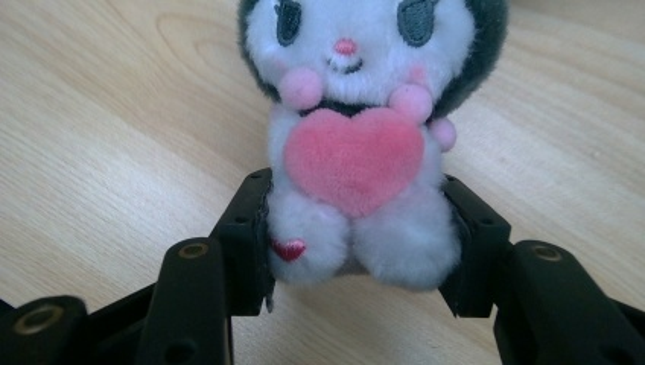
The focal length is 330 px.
Question: Locate a small plush doll and estimate the distance from the camera (centimetres).
Answer: (358, 143), 6.4 cm

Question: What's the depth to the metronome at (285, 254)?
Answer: No metronome visible.

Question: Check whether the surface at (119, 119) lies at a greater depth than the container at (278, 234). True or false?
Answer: Not in frame.

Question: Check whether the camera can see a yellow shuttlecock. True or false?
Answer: False.

Question: Is it more than 4 cm from the camera to the surface at (361, 113)? True or false?
Answer: True.

